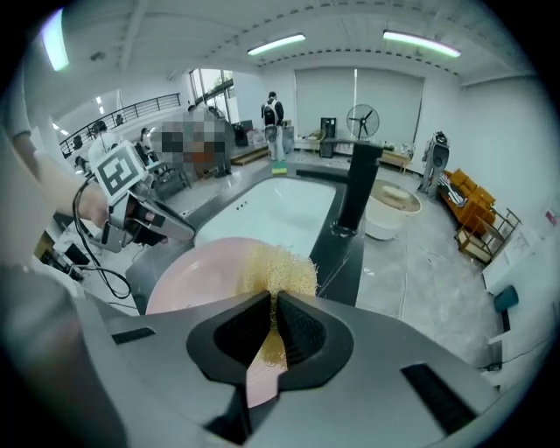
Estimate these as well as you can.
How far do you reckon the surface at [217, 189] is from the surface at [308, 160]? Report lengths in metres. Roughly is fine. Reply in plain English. They're about 2.2 metres apart.
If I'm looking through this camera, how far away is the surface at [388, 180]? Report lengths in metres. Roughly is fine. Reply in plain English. 2.1 metres from the camera.
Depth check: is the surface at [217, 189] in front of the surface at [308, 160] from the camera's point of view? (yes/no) Yes
